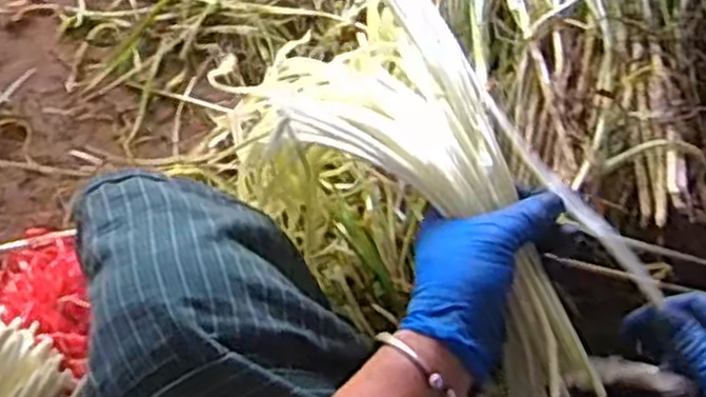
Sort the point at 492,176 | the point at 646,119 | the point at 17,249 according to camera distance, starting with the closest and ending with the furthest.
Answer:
the point at 492,176
the point at 646,119
the point at 17,249

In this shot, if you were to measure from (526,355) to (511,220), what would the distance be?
7.5 cm

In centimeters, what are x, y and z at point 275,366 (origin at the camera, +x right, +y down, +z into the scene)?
(-4.2, 9.2, 46.3)

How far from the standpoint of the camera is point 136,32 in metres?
0.995

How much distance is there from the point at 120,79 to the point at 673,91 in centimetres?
62.7

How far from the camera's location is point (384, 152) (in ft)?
1.581

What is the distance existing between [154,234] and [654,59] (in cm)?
39.5

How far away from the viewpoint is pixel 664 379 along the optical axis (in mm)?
428

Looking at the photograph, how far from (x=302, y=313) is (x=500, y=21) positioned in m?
0.379

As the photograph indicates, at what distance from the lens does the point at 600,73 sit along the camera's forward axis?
644 millimetres

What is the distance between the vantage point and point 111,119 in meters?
0.958

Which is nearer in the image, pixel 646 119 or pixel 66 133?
pixel 646 119

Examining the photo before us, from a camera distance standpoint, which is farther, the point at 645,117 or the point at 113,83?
the point at 113,83

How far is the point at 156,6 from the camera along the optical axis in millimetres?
1004

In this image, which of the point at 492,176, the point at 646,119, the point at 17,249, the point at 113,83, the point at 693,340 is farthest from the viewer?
the point at 113,83

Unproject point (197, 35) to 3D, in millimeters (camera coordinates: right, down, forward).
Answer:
(-185, -194, 991)

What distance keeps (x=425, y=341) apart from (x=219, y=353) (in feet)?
0.356

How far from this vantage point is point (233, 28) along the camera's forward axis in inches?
39.07

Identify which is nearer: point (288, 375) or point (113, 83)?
point (288, 375)

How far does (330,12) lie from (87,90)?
298mm

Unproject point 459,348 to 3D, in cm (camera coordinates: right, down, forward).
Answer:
(5.4, 7.6, 42.4)

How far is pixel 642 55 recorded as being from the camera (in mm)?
635

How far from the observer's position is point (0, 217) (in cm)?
91.4
